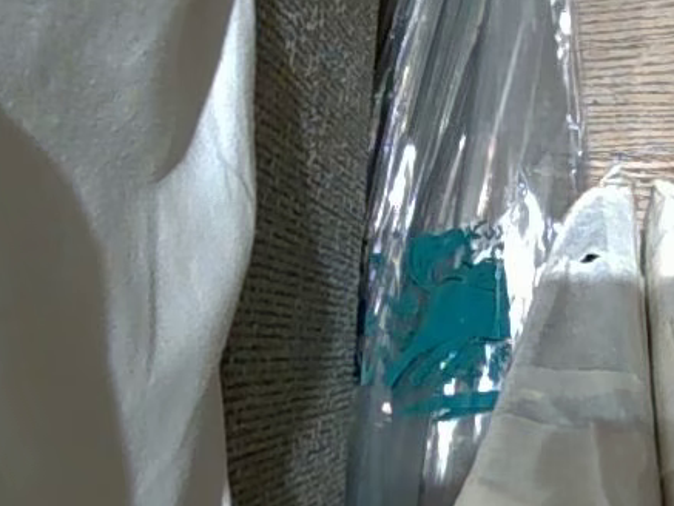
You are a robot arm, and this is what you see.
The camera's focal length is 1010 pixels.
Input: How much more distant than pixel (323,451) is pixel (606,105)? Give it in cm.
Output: Looks like 16.8 cm.
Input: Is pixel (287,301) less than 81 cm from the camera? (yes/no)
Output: yes
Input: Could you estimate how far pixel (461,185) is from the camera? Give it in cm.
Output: 53.7 cm.
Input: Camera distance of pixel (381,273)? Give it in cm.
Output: Its depth is about 54.0 cm.
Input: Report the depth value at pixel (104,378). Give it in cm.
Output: It's about 22.5 cm away.
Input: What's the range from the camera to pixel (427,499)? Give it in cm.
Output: 51.0 cm.
